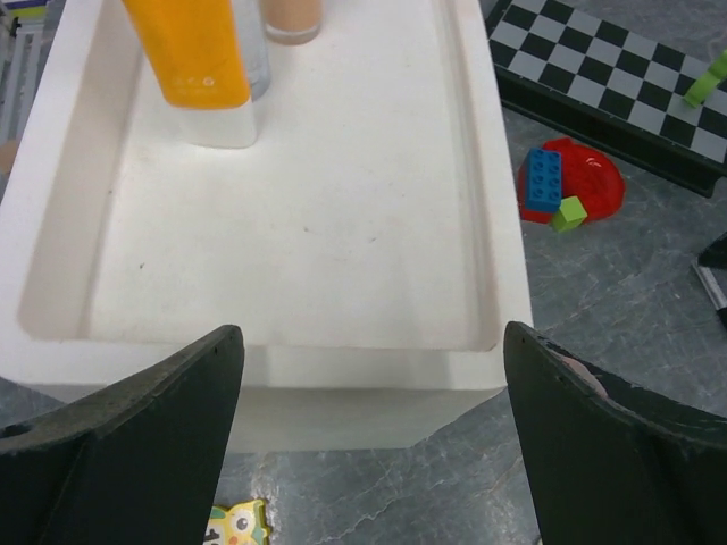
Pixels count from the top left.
Q1. if the hand moves 1.8 in straight ahead, does it still fall short of the white cap near (x=215, y=127)
A1. Yes.

Q2. if the hand moves 20 in straight ahead, does it still fall short of the lime brick near (x=569, y=216)
A2. No.

Q3. if the hand moves 1 in straight ahead, does it still fall short of the white organiser tray near (x=328, y=237)
A3. Yes.

Q4. Sideways distance, fingertips to the lime brick near (x=569, y=216)?
A4. Close to 8 in to the right.

Q5. right of the claw: the white cap near (x=215, y=127)?
A5. No.

